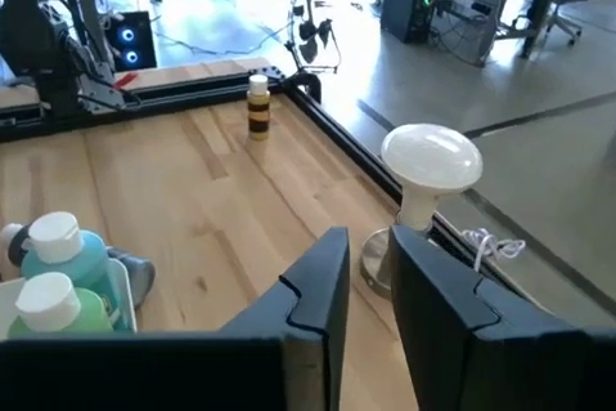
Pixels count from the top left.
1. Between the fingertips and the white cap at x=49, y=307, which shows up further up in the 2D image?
the fingertips
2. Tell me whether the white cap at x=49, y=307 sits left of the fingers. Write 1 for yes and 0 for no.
1
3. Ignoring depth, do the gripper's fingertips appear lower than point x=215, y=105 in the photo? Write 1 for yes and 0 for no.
1
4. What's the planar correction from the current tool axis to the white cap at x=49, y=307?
left 0.165 metres, down 0.089 metres
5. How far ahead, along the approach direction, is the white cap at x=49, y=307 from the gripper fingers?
approximately 0.088 metres
